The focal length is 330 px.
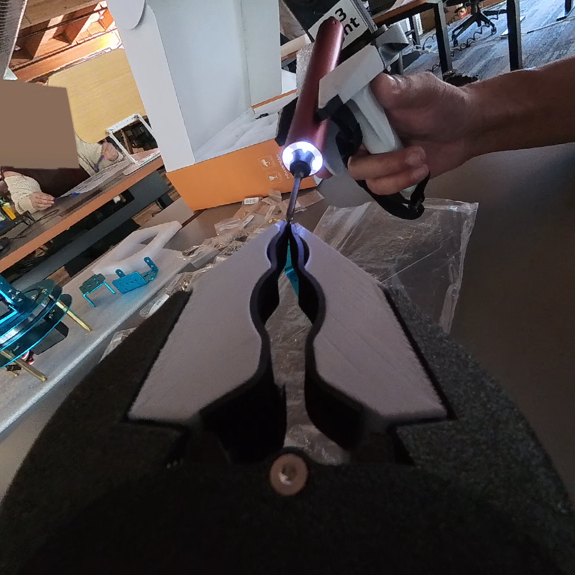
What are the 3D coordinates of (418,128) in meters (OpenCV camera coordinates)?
(0.104, -0.127, 0.252)

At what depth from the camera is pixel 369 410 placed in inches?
2.63

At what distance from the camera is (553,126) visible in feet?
0.87

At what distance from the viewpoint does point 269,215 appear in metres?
0.48

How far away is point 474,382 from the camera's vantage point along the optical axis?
71 mm

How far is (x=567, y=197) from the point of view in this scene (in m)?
0.27

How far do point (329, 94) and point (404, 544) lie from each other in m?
0.17

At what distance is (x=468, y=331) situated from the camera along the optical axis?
0.733 ft

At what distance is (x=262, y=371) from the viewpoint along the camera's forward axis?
7.4cm

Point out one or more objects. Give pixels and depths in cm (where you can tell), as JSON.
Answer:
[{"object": "clear plastic bag", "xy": [400, 248]}, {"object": "screwdriver", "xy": [312, 92], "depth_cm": 16.8}]

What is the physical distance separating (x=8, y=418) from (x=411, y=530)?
463 mm

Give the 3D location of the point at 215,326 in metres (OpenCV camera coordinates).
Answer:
(-0.018, 0.009, 0.085)

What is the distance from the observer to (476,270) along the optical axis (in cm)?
25.5
